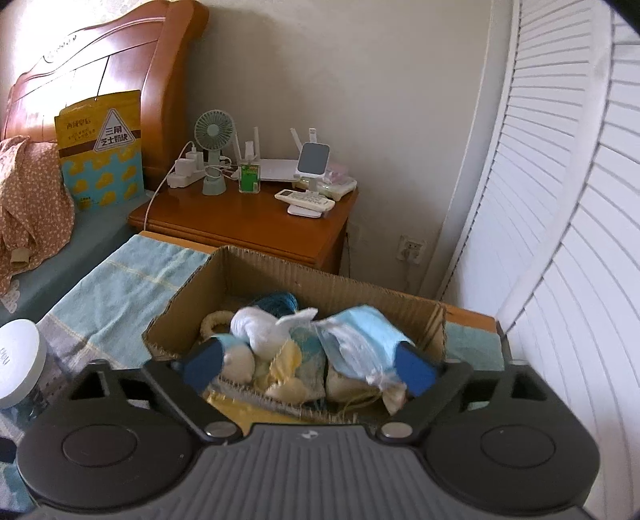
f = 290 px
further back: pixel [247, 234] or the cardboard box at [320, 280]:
pixel [247, 234]
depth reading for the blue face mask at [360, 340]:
8.3 in
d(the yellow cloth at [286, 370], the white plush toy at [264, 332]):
1.3 in
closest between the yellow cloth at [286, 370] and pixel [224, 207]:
the yellow cloth at [286, 370]
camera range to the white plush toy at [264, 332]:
8.6 in
